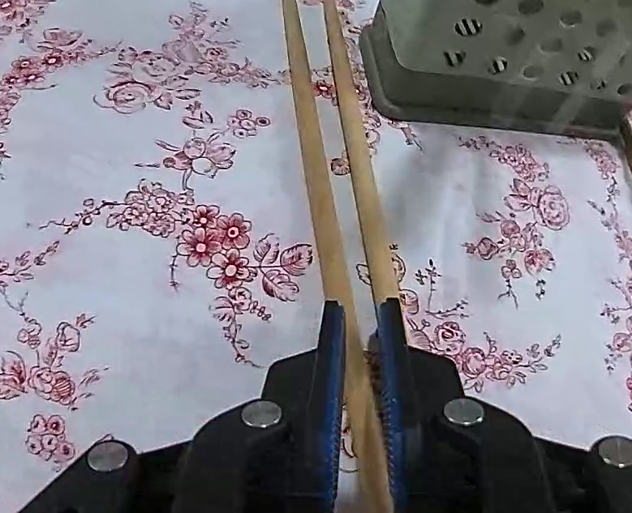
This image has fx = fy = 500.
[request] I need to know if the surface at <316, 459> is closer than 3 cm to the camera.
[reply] No.
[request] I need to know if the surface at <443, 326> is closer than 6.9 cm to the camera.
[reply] No.
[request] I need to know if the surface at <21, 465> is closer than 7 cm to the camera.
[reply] No.
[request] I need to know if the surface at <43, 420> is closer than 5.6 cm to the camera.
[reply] No.
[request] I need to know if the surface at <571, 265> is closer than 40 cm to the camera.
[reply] Yes.
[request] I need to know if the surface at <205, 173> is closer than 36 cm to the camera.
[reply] Yes.
